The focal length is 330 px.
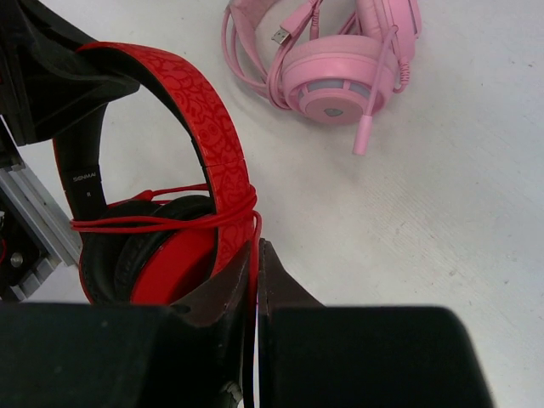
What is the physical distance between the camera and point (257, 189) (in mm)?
383

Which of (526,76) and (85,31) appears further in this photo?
(85,31)

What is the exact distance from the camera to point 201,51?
41.4 cm

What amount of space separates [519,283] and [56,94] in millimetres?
404

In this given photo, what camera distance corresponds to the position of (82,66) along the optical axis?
0.182 meters

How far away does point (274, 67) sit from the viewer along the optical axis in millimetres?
312

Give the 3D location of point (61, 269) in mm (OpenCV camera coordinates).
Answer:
(-282, 81, 441)

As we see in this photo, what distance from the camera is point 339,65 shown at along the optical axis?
0.267 m

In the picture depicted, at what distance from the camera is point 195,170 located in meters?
0.404

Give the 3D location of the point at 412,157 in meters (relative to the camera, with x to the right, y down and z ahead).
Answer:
(0.146, -0.053, 0.345)

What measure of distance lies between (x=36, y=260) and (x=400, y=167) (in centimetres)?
48.0

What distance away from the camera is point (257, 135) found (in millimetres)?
387

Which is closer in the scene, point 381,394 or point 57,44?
point 381,394

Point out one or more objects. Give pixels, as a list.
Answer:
- thin red cable (153, 223)

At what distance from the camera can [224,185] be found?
0.172 metres

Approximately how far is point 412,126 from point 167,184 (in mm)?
289

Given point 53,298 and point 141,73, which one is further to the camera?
point 53,298

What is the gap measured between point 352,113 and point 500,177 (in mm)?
161
